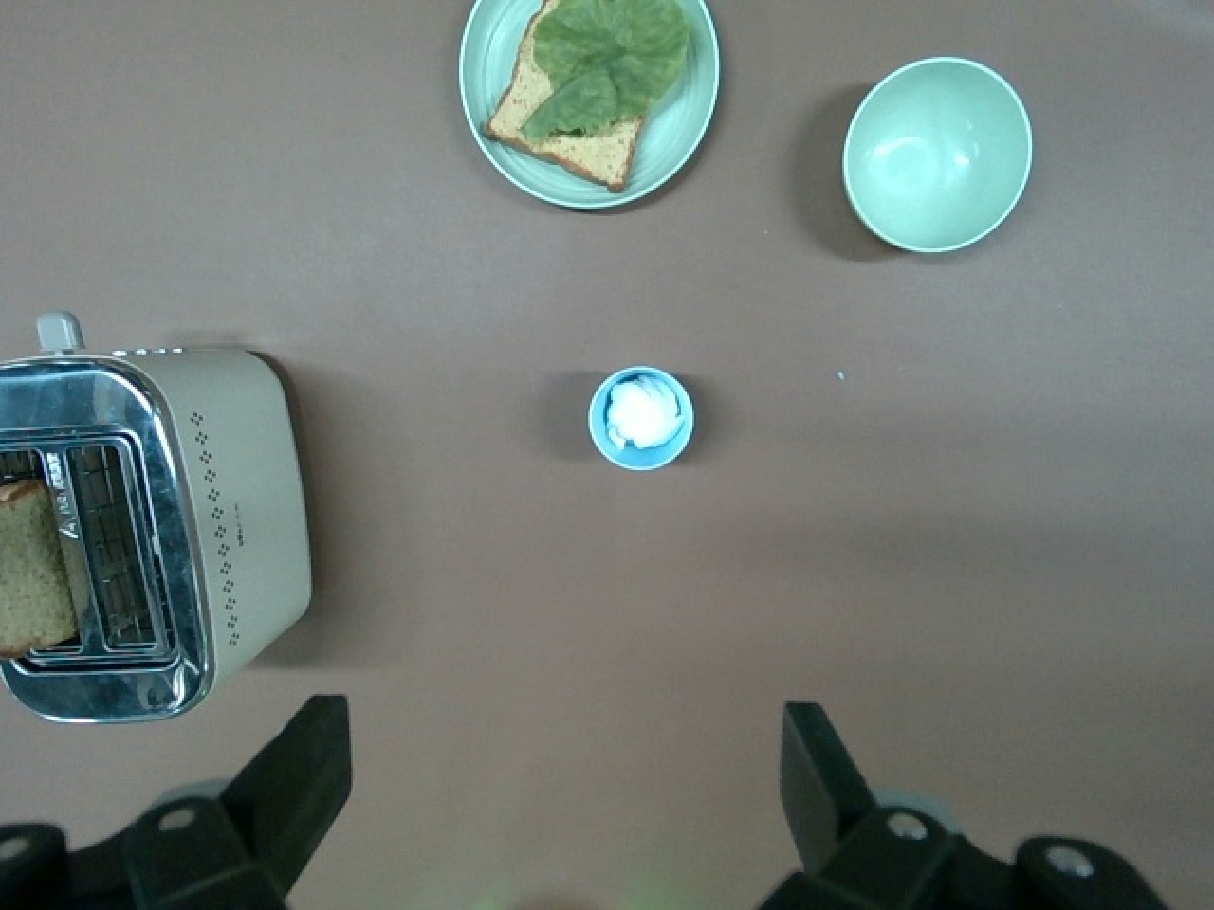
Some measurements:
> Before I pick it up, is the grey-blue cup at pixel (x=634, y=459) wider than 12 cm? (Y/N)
N
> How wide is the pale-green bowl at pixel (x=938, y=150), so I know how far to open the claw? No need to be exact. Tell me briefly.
Just about 13 cm.
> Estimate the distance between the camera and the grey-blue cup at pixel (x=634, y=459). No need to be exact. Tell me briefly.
About 57 cm.
